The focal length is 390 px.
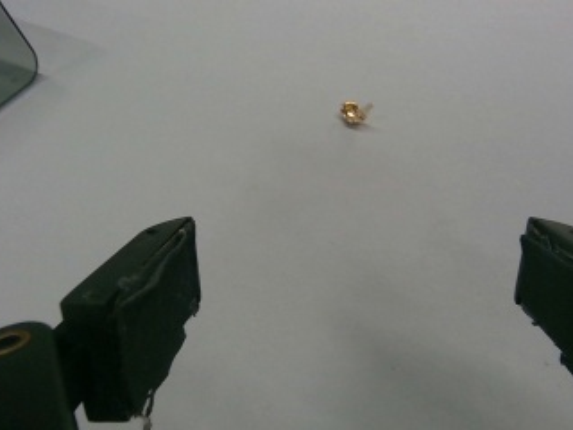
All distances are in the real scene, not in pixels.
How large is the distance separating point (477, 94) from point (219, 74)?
0.484 feet

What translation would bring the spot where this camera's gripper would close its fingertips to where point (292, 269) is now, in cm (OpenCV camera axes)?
(-1.7, 1.6, 4.8)

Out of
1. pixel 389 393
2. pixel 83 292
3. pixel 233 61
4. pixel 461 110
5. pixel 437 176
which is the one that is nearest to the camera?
pixel 83 292

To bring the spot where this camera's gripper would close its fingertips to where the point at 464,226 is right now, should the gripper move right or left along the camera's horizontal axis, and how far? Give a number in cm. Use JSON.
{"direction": "right", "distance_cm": 5.8}

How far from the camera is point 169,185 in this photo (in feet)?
0.621

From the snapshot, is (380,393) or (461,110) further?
(461,110)

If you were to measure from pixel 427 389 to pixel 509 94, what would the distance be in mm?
164

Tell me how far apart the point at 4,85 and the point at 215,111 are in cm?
13.0

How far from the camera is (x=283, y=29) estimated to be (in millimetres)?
255

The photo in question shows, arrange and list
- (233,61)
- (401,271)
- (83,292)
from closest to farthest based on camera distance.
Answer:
(83,292) → (401,271) → (233,61)

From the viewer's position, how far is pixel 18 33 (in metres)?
0.232

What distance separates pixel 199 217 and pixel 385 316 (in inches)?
3.57

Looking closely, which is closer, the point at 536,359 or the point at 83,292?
the point at 83,292

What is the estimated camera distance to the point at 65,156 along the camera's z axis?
205 millimetres

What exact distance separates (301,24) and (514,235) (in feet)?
0.621

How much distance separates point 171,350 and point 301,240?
9.3 centimetres

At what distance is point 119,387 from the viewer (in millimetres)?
66

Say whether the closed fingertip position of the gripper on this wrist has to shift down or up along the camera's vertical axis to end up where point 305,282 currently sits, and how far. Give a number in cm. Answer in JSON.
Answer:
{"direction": "down", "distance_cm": 2.0}

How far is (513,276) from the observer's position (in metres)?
0.148

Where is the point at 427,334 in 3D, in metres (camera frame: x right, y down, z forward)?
(0.052, 0.044, 0.140)

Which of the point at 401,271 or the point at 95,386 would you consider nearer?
the point at 95,386

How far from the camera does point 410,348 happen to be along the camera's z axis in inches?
5.41

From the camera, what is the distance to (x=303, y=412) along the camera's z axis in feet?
0.429

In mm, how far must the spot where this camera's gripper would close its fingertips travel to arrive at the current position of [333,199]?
66

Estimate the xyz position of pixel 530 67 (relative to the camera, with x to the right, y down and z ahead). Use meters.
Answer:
(0.143, -0.086, 0.213)

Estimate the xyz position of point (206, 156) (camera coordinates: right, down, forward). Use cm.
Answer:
(-3.9, -2.9, 19.7)

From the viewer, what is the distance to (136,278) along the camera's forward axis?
70mm
